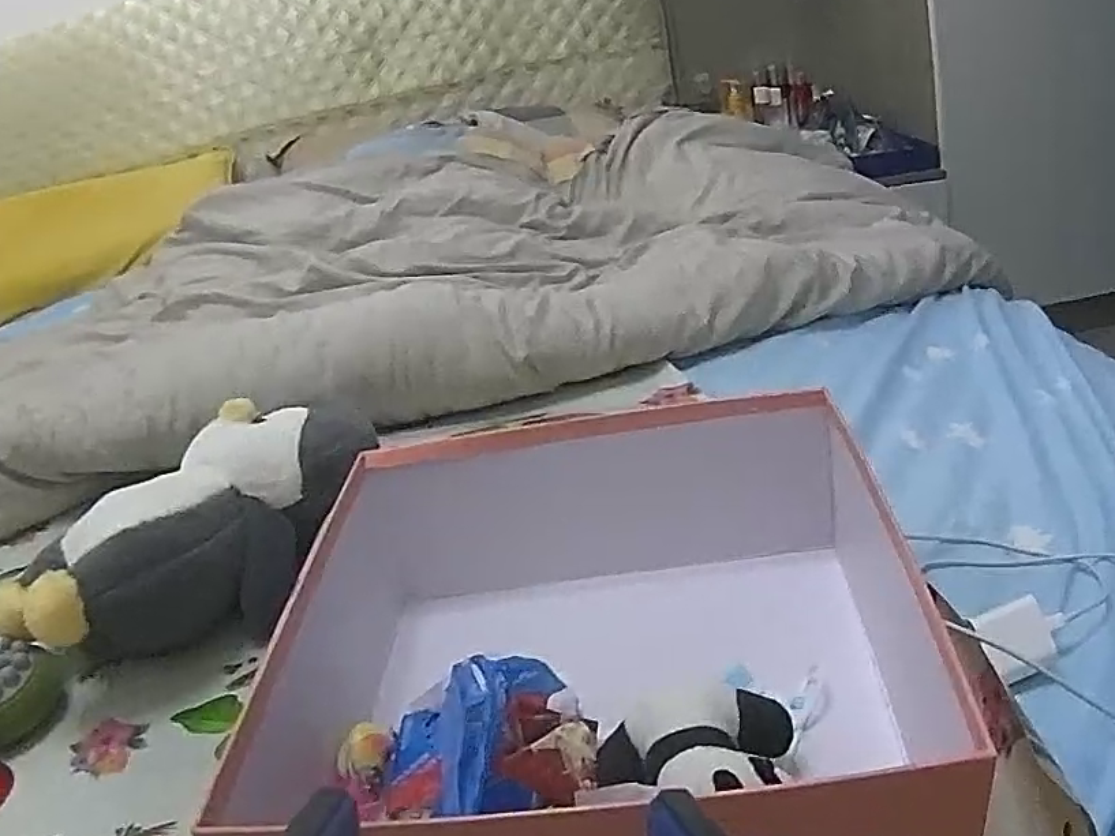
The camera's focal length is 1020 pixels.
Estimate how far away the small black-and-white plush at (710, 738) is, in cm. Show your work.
Physical size ≈ 9.2 cm
Opposite edges: (605, 738), (792, 738)
Size in the image = 792 - 605 = 187 px
Depth = focal length · physical size / size in the image = 1020 · 9.2 / 187 = 50.2 cm
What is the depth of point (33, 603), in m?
0.61
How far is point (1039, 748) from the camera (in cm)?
37.3
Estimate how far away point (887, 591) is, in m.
0.50
